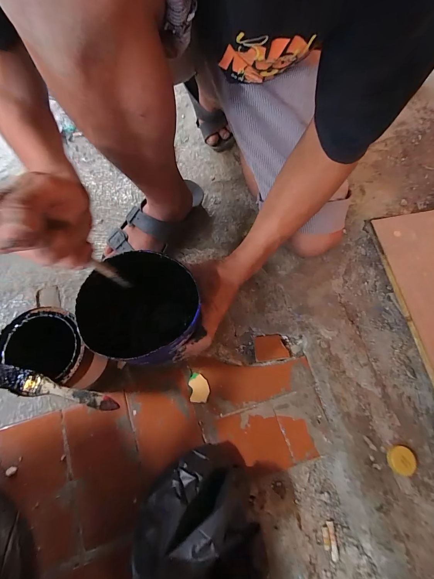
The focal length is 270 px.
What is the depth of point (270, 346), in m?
0.476
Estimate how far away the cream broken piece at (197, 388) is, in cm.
45.1
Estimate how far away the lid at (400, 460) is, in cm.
41.5
